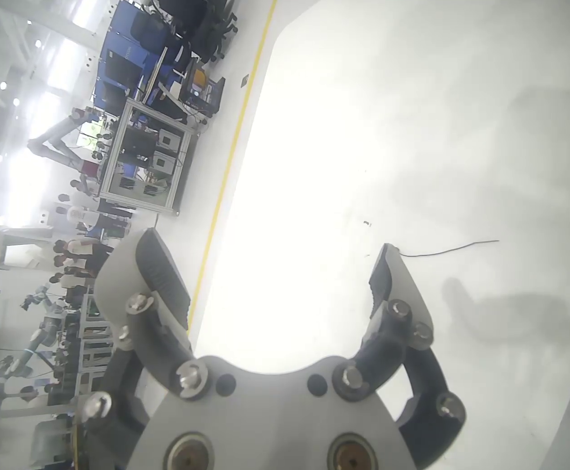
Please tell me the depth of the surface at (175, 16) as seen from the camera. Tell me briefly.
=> The camera sees the surface at (175, 16) at a depth of 2576 millimetres.
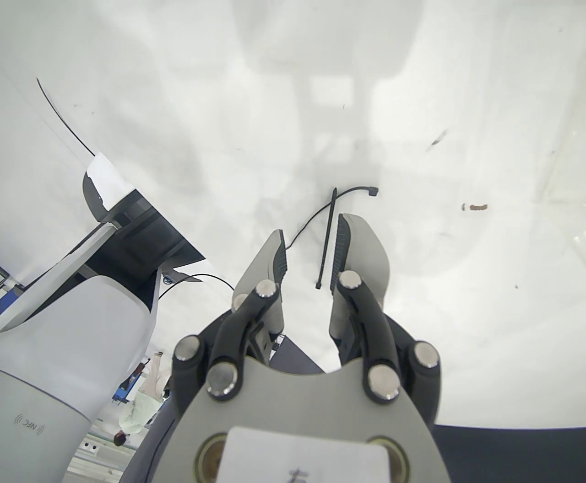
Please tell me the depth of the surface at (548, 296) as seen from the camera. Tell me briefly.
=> The camera sees the surface at (548, 296) at a depth of 141 millimetres.
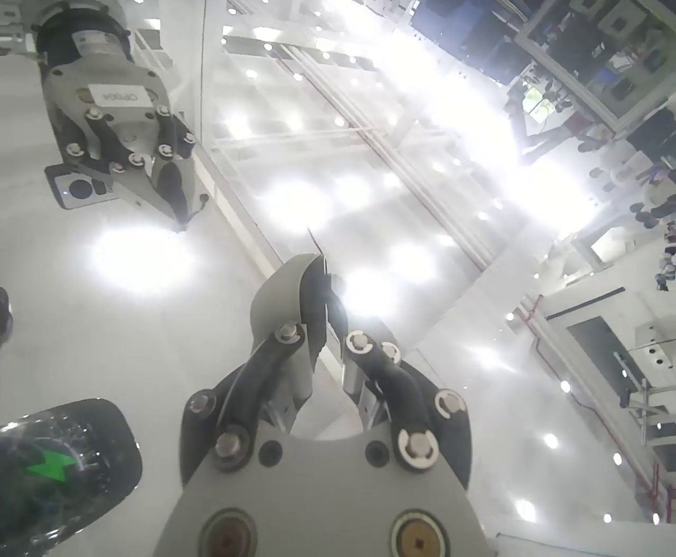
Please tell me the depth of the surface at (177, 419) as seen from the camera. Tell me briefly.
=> The camera sees the surface at (177, 419) at a depth of 1595 millimetres.
